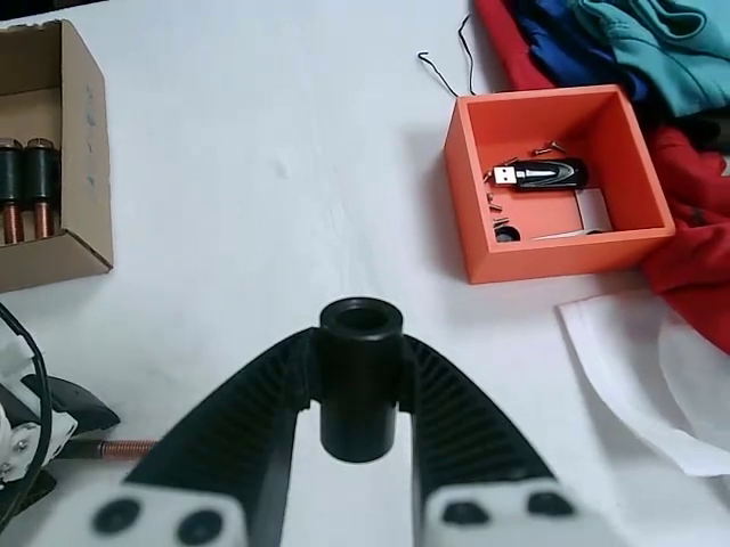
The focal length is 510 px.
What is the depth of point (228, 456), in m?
0.089
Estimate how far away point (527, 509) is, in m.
0.077
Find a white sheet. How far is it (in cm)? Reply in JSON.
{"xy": [638, 364], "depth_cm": 29.2}
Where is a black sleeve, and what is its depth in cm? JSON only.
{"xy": [359, 376], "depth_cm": 12.1}
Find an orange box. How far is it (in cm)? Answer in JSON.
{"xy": [549, 245], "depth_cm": 26.8}
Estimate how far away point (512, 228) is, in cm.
31.6
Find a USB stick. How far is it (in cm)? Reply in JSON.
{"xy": [541, 174], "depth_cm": 32.5}
